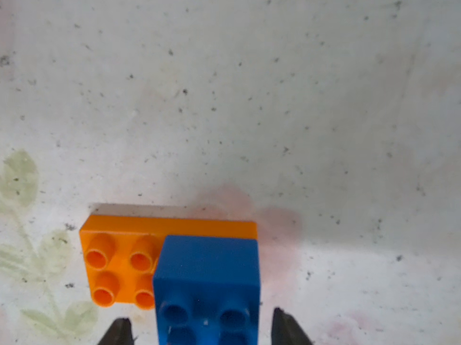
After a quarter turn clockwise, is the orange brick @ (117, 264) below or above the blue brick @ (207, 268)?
above
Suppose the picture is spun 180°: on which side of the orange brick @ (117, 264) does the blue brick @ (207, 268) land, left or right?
left
